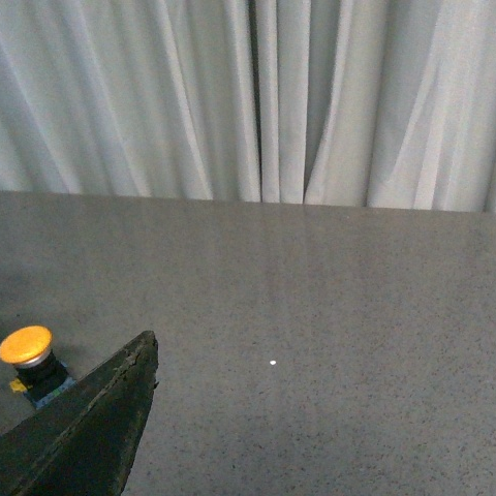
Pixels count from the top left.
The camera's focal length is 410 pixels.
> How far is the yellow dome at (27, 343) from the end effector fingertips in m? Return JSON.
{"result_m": 0.333}
